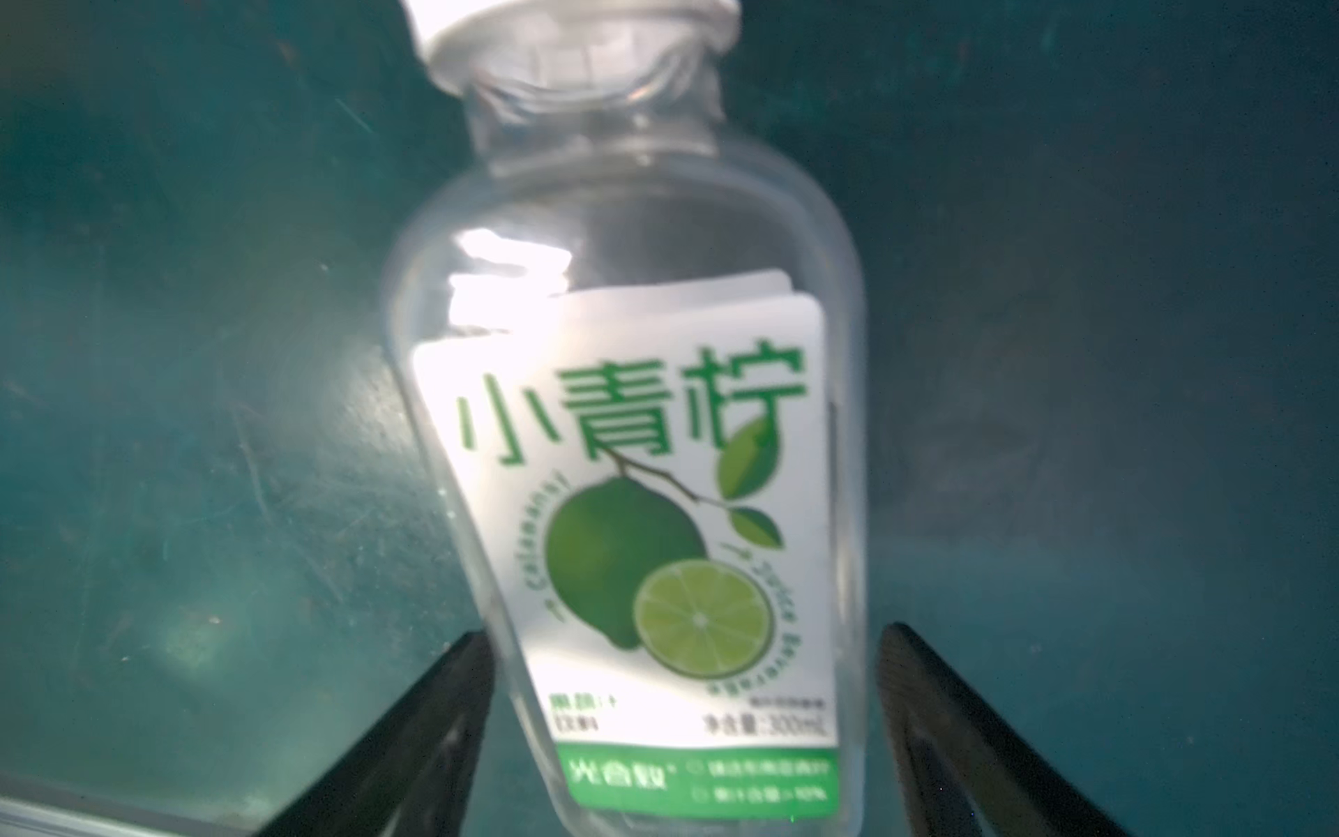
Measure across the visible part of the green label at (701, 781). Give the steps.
Actual size ≈ 5.2 cm
Edges: (567, 779), (838, 785)
Apparent size = √((838 − 567)² + (785 − 779)²) = 271 px
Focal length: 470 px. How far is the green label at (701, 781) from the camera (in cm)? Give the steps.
Distance = focal length × actual size ÷ apparent size = 470 × 5.2 ÷ 271 = 9.0 cm
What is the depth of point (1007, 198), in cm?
8.6
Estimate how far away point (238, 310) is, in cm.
10.9
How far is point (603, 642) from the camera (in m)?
0.081
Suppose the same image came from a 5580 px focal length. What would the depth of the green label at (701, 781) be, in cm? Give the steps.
Distance = focal length × actual size ÷ apparent size = 5580 × 5.2 ÷ 271 = 107.1 cm
